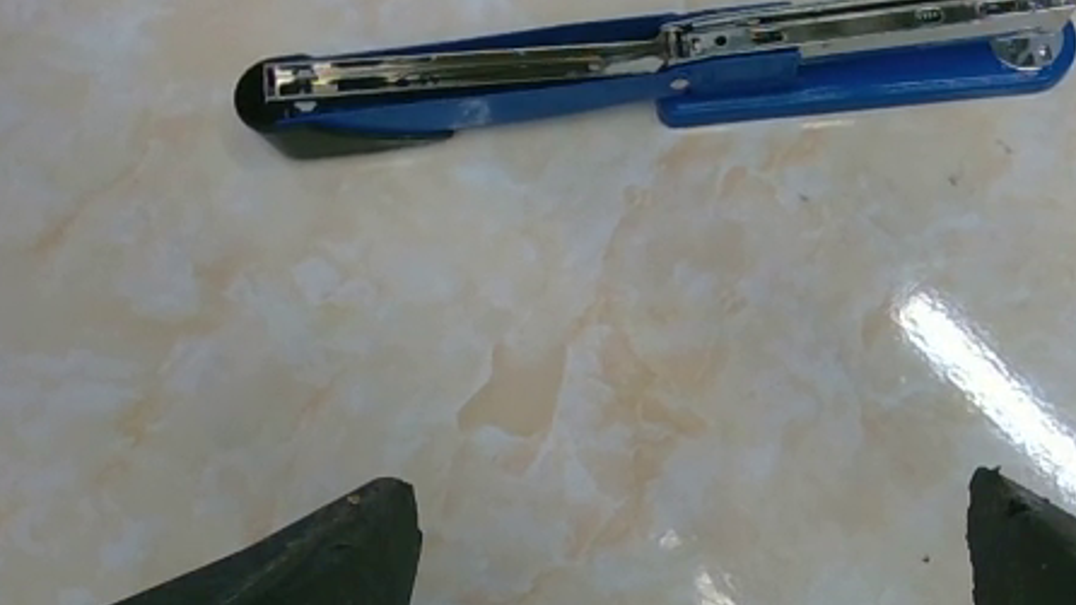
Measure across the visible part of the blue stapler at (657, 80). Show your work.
Real size ≈ 3.5 cm
Edges: (651, 16), (662, 121)
Size in pixels = √((662 − 651)² + (121 − 16)²) = 106 px
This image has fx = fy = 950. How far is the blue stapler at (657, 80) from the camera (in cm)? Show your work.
Distance = focal length × real size / size in pixels = 950 × 3.5 / 106 = 31.4 cm
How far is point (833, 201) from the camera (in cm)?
33.0
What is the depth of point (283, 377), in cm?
31.1
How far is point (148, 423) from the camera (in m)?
0.31
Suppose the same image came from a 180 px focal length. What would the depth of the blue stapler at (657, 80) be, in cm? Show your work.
Distance = focal length × real size / size in pixels = 180 × 3.5 / 106 = 5.9 cm
